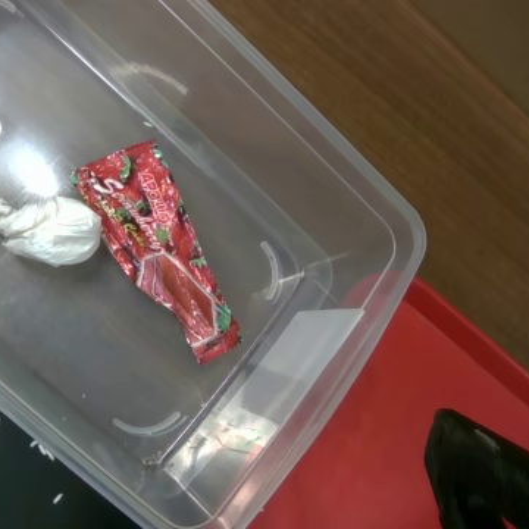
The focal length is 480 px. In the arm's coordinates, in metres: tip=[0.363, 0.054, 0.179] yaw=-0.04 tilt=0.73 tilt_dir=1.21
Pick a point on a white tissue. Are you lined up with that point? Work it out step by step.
White tissue: at (49, 229)
Going straight down, the gripper lands at: (106, 397)
Error right in the image ≈ -0.037 m
Error up in the image ≈ 0.085 m
Image right, in the arm's axes = (cos(yaw), sin(yaw)) = (cos(-0.04), sin(-0.04)) = (0.999, -0.040)
Image up, in the arm's axes = (-sin(yaw), cos(yaw)) = (0.040, 0.999)
Move = error right · image right + error up · image up = -0.037 · (0.999, -0.040) + 0.085 · (0.040, 0.999) = (-0.034, 0.086) m
Target = tip + move = (0.363, 0.054) + (-0.034, 0.086) = (0.329, 0.140) m
Distance to move = √((-0.034)² + 0.086²) = 0.092 m
Lined up (within 0.02 m)? 0.092 ≥ 0.02, so no
